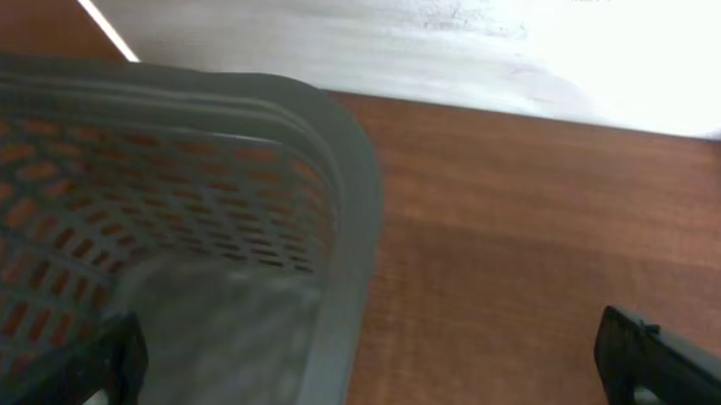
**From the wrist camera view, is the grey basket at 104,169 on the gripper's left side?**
Yes.

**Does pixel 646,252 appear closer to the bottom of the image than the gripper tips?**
No.

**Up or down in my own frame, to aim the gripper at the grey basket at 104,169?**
In the gripper frame, pointing straight at the grey basket at 104,169 requires the gripper to move down.

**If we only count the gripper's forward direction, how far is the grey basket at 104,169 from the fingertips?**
The fingertips would draw even with the grey basket at 104,169 after a forward move of 0.213 m.

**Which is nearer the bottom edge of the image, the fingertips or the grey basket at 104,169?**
The fingertips are closer to the bottom edge than the grey basket at 104,169.

